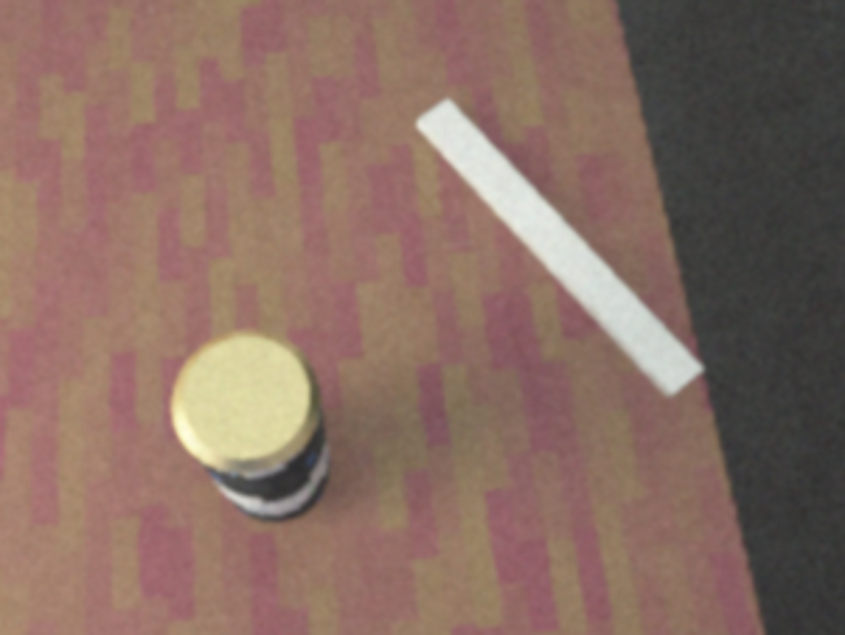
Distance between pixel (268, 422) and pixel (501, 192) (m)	0.236
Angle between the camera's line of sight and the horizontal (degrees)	68
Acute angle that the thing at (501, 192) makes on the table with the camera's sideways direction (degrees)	51
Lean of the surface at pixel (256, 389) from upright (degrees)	90
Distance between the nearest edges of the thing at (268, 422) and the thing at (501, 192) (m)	0.156
